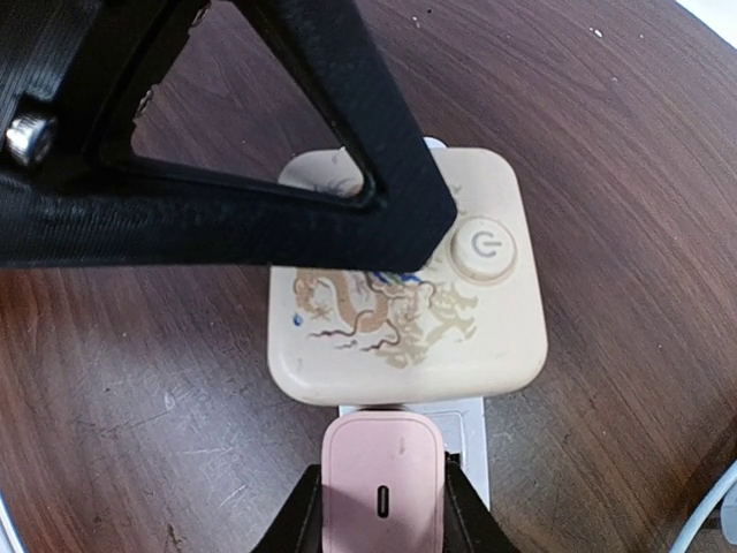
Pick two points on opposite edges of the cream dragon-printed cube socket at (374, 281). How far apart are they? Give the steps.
Physical size ≈ 5.2 cm
Edge pixels: (270, 293), (533, 265)
Size in pixels = √((533 - 270)² + (293 - 265)²) = 264 px
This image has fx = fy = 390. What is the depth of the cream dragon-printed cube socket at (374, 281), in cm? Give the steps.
Depth = focal length × physical size / size in pixels = 390 × 5.2 / 264 = 7.7 cm
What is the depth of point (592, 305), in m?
0.161
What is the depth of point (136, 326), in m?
0.172
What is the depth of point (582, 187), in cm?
18.1
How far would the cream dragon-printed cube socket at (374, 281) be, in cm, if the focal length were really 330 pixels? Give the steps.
Depth = focal length × physical size / size in pixels = 330 × 5.2 / 264 = 6.5 cm
